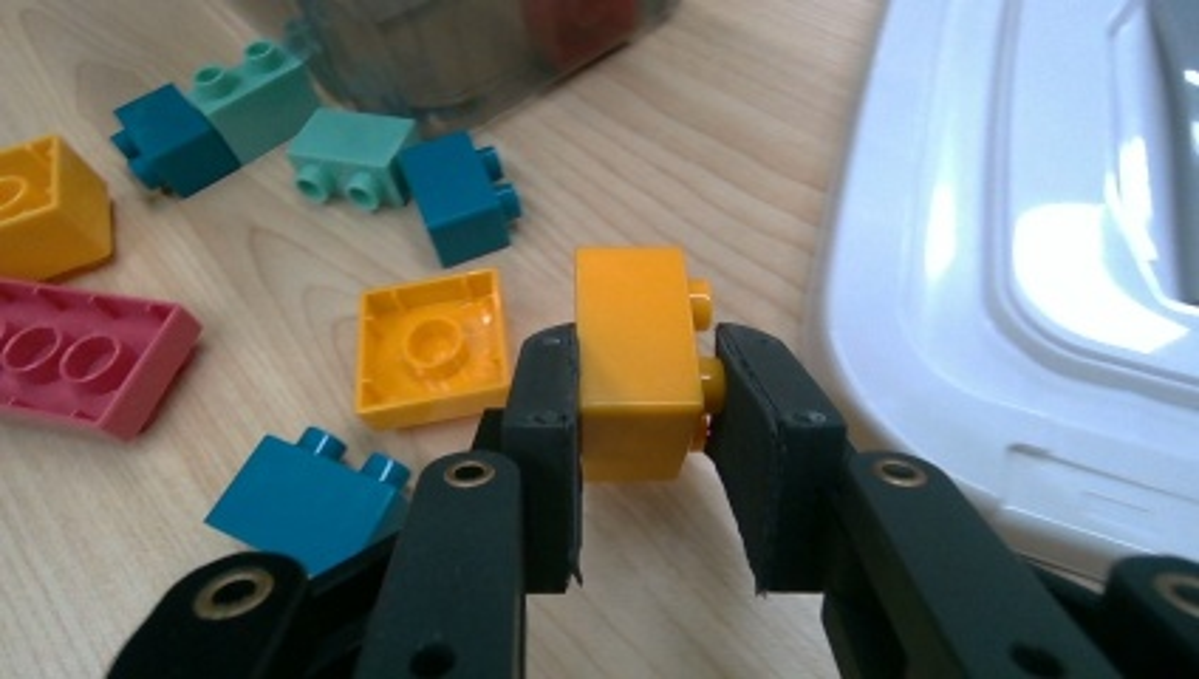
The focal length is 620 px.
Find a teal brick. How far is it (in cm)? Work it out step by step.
Pixel: (343, 151)
Endpoints: (344, 195), (358, 114)
Apparent size = √((358 − 344)² + (195 − 114)²) = 82 px
Actual size ≈ 2.3 cm
Distance from the camera = focal length × actual size ÷ apparent size = 620 × 2.3 ÷ 82 = 17.4 cm
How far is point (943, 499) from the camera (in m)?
0.07
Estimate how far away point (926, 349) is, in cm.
12.7
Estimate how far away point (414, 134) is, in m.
0.17
